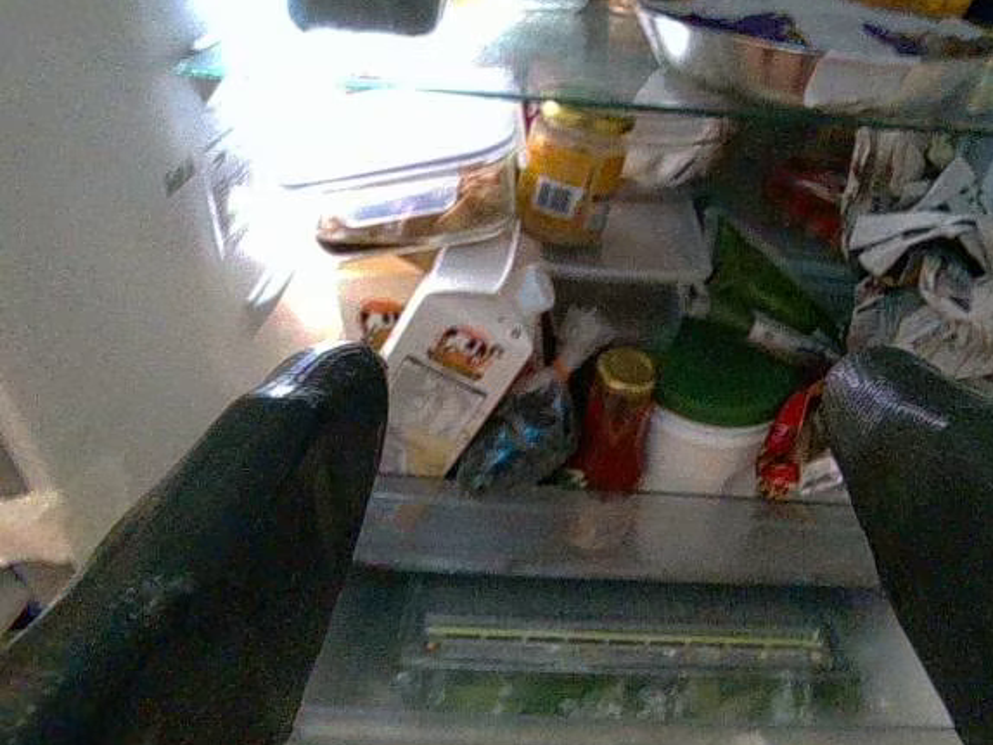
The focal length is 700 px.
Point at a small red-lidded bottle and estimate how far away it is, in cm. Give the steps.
Pixel: (616, 420)
Opposite edges: (586, 414), (648, 423)
Apparent span = sqrt((648 - 586)**2 + (423 - 414)**2) = 63 px
Physical span ~ 3.9 cm
Depth = focal length * physical span / apparent span = 700 * 3.9 / 63 = 43.3 cm
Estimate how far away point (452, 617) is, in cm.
49.8
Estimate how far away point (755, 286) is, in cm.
44.6
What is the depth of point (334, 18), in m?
0.336
